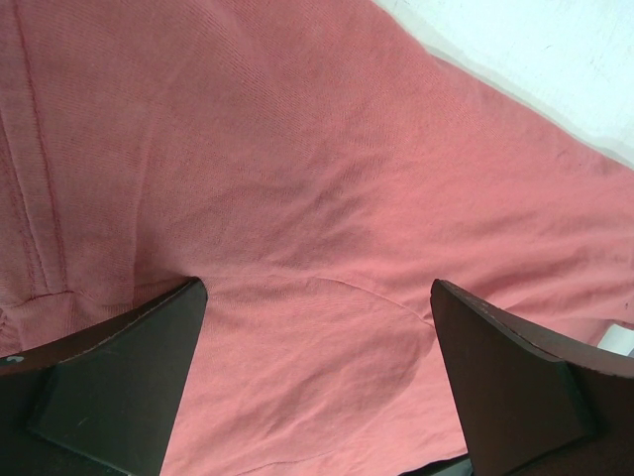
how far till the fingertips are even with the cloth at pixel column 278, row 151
Roughly 3.4 cm ahead of the tips.
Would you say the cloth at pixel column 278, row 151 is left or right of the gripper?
left
